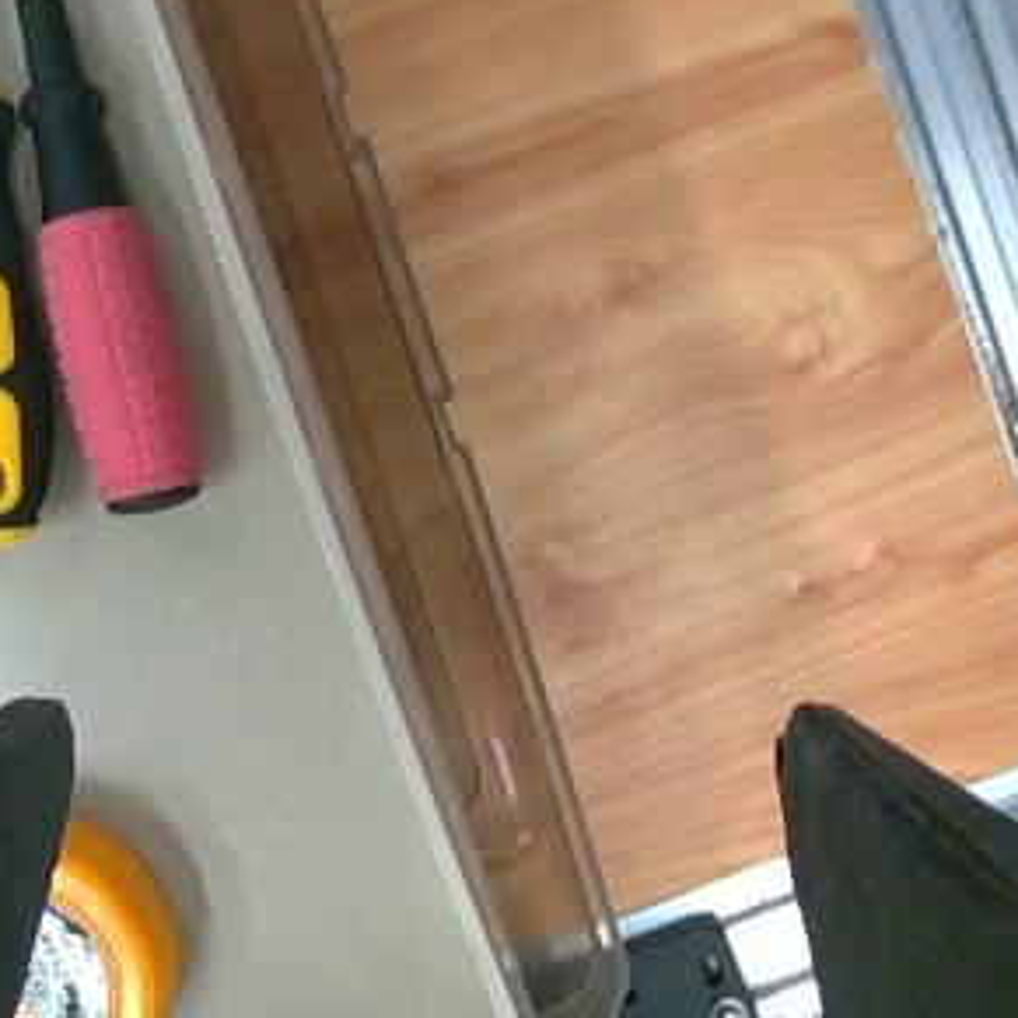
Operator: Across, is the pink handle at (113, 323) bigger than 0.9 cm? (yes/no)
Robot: yes
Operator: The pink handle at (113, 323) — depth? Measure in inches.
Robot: 9.7 in
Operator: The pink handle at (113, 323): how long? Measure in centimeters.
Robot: 5.5 cm
